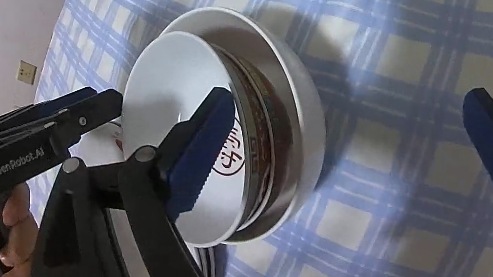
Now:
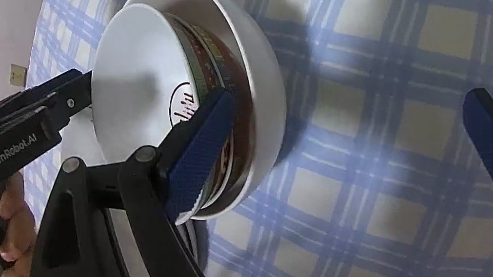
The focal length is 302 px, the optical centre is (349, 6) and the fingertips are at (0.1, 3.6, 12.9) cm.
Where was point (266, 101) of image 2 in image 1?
[310, 136]
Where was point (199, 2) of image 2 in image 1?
[241, 33]
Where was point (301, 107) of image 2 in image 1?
[338, 142]
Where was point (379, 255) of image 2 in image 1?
out of view
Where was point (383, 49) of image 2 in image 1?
[421, 93]
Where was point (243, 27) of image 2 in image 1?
[288, 63]
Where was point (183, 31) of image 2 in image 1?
[231, 66]
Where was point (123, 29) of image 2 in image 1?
[163, 54]
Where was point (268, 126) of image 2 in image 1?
[310, 159]
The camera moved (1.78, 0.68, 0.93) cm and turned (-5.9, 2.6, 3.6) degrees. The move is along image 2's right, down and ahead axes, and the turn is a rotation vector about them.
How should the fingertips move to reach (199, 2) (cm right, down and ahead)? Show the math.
Match in image 1: (241, 33)
Lens distortion: too large to triangulate
Depth ≈ 15.5 cm
Right of the camera ≈ -8.4 cm
Down from the camera ≈ -0.2 cm
Offset = (right, down, depth) − fingertips = (-8.4, -0.2, 15.5) − (0.1, 3.6, 12.9) = (-8.5, -3.8, 2.6) cm
Between the fingers? no
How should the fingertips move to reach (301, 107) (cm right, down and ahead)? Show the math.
Match in image 1: (338, 142)
Lens distortion: too large to triangulate
Depth ≈ 16.4 cm
Right of the camera ≈ -2.7 cm
Down from the camera ≈ 5.7 cm
Offset = (right, down, depth) − fingertips = (-2.7, 5.7, 16.4) − (0.1, 3.6, 12.9) = (-2.8, 2.1, 3.5) cm
Between the fingers? no
